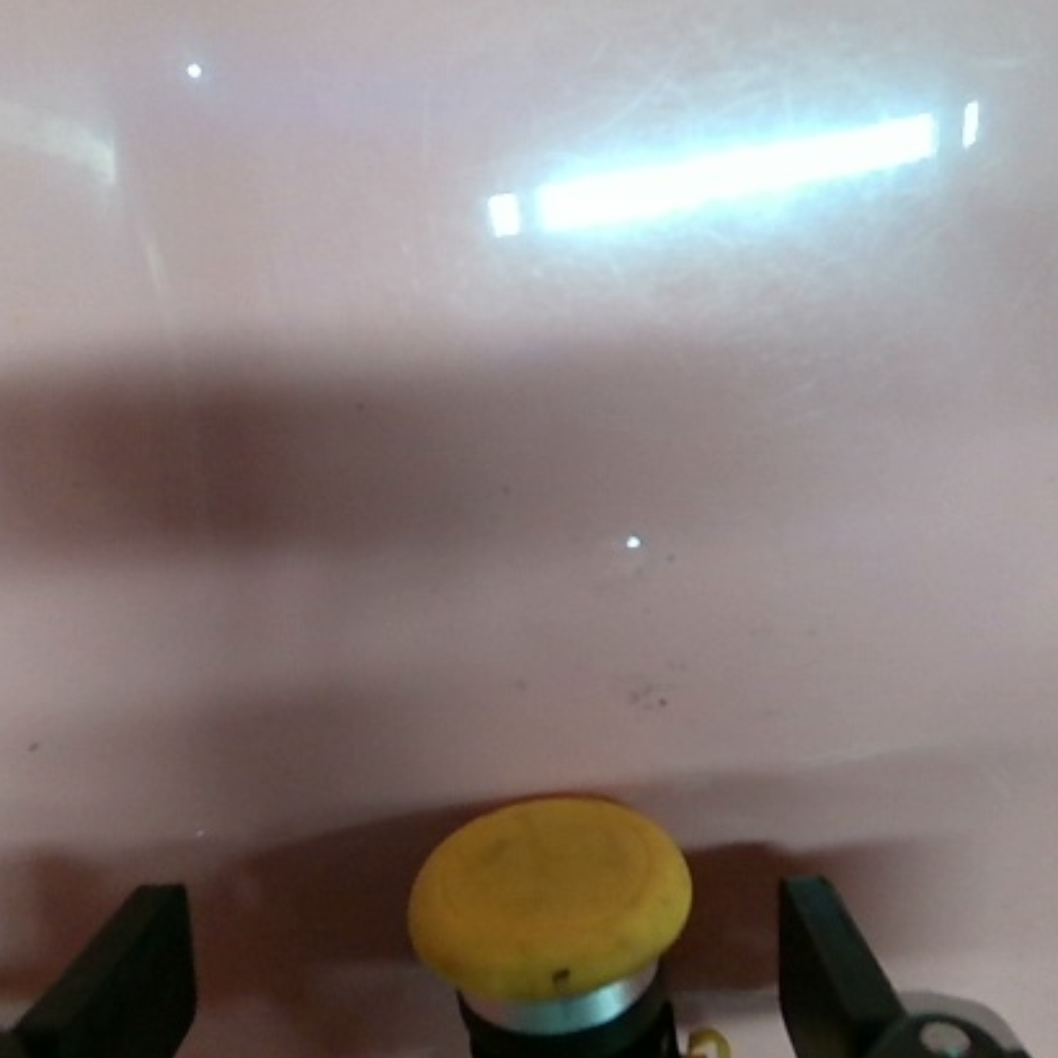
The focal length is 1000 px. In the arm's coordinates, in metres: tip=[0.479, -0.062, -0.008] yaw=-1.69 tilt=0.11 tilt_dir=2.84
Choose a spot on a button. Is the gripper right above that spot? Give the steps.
Button: at (553, 914)
Spot straight below the gripper: (486, 904)
Gap right in the image ≈ 0.011 m
Gap up in the image ≈ 0.018 m
Image right, in the arm's axes = (cos(yaw), sin(yaw)) = (cos(-1.69), sin(-1.69)) = (-0.119, -0.993)
Image up, in the arm's axes = (-sin(yaw), cos(yaw)) = (0.993, -0.119)
Move = gap right × image right + gap up × image up = 0.011 × (-0.119, -0.993) + 0.018 × (0.993, -0.119) = (0.017, -0.013) m
Goal = tip + move = (0.479, -0.062) + (0.017, -0.013) = (0.496, -0.075) m
Distance to move = √(0.017² + (-0.013)²) = 0.021 m
Lined up (within 0.02 m)? 0.021 ≥ 0.02, so no
